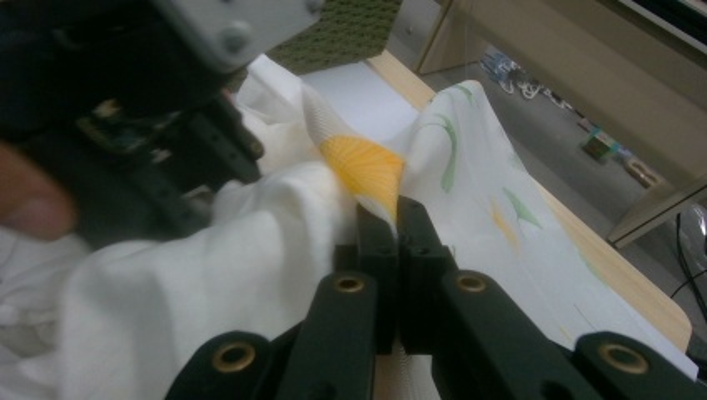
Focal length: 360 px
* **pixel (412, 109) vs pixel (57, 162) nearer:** pixel (57, 162)
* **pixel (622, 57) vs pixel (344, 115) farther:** pixel (622, 57)
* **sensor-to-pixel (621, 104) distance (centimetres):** 141.7
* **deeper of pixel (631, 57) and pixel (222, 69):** pixel (631, 57)
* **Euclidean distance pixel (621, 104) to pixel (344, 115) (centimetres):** 148.5
